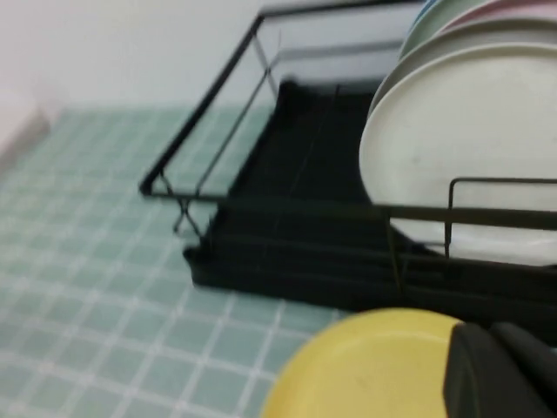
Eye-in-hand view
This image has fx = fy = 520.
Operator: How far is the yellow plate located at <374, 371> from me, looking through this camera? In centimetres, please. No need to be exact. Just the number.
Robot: 39
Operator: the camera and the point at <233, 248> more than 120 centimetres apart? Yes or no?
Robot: No.
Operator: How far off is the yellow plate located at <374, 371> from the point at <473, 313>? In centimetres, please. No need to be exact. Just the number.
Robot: 9
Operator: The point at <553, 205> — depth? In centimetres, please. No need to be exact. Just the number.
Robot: 38
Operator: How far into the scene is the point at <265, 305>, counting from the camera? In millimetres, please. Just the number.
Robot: 482
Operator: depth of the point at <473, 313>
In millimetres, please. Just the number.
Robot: 403
